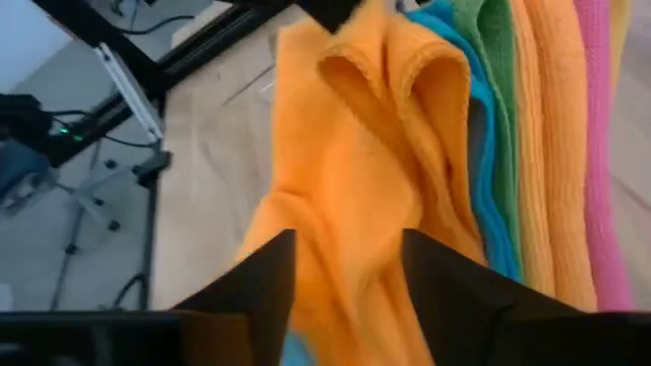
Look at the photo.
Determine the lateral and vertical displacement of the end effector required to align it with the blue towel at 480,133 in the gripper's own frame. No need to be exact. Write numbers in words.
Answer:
Right two inches; up one inch.
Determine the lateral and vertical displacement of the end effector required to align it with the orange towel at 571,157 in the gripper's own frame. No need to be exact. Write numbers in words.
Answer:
Right three inches; up one inch.
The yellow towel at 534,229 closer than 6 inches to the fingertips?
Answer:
Yes.
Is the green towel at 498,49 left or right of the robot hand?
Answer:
Right.
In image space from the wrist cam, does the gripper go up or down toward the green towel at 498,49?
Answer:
Up.
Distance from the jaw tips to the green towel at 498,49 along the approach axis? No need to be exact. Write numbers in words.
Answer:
One inch.
